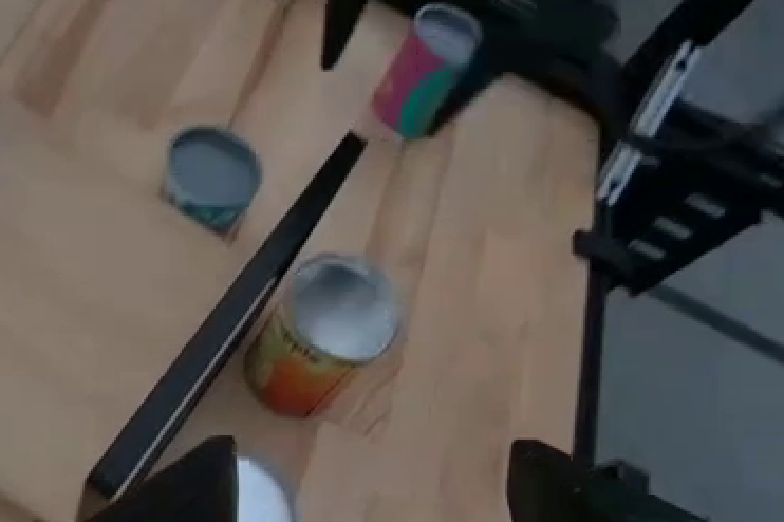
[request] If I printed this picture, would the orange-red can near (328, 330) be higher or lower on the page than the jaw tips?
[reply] The orange-red can near (328, 330) is higher in the picture.
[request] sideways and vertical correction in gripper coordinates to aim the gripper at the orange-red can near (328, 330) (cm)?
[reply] Go 0.7 centimetres left and 5.9 centimetres down.
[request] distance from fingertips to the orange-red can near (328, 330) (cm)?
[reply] I'd put it at 27.0 centimetres.
